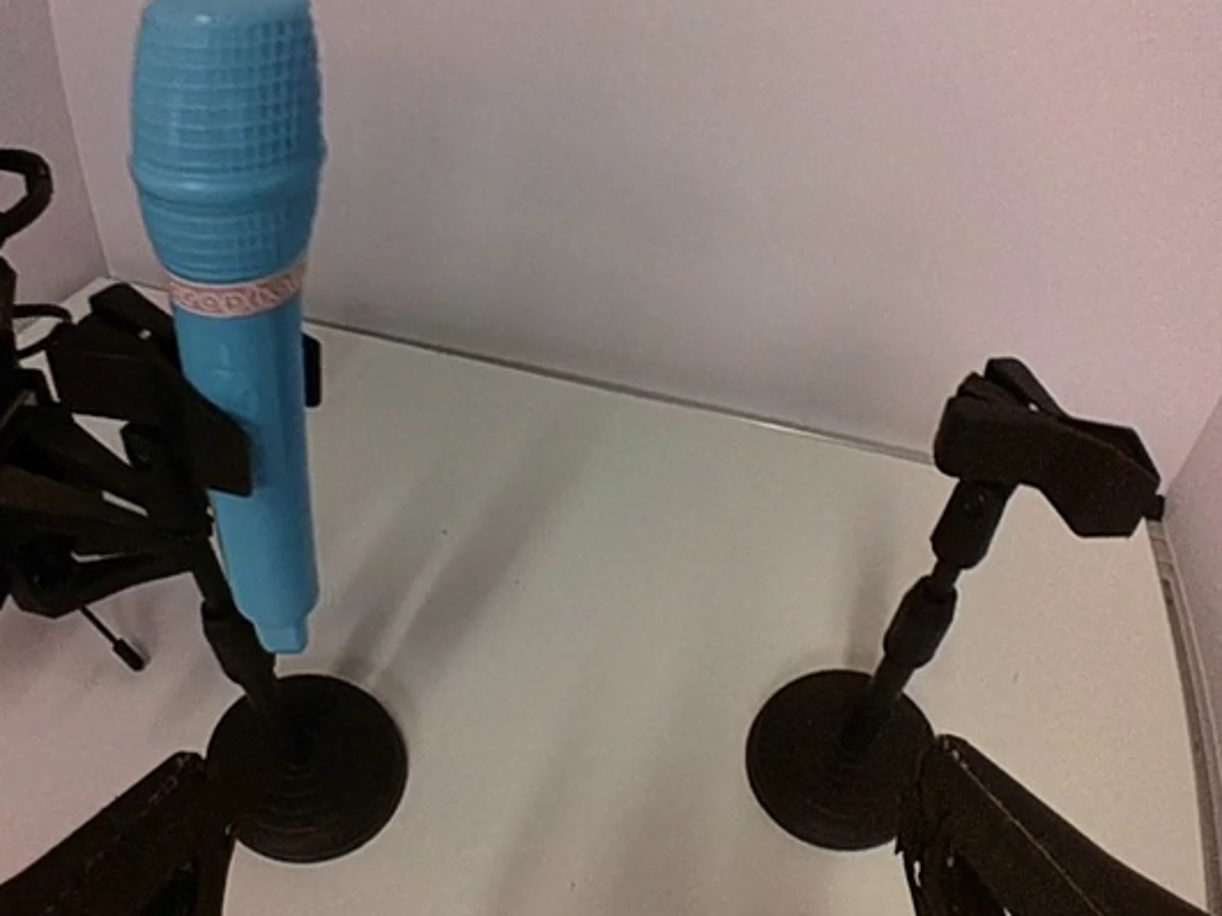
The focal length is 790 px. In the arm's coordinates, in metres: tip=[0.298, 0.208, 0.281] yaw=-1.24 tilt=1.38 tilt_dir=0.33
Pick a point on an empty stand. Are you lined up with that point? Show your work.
Empty stand: pixel (930, 613)
Spot straight below the gripper: below the picture
Error right in the picture ≈ 0.149 m
Error up in the picture ≈ 0.135 m
Picture right, in the arm's axes = (cos(yaw), sin(yaw)) = (cos(-1.24), sin(-1.24)) = (0.325, -0.946)
Picture up, in the arm's axes = (-sin(yaw), cos(yaw)) = (0.946, 0.325)
Move = error right × picture right + error up × picture up = 0.149 × (0.325, -0.946) + 0.135 × (0.946, 0.325) = (0.176, -0.097) m
Goal = tip + move = (0.298, 0.208) + (0.176, -0.097) = (0.474, 0.111) m
Length of the move = √(0.176² + (-0.097)²) = 0.201 m
Lined up (within 0.02 m)? 0.201 ≥ 0.02, so no
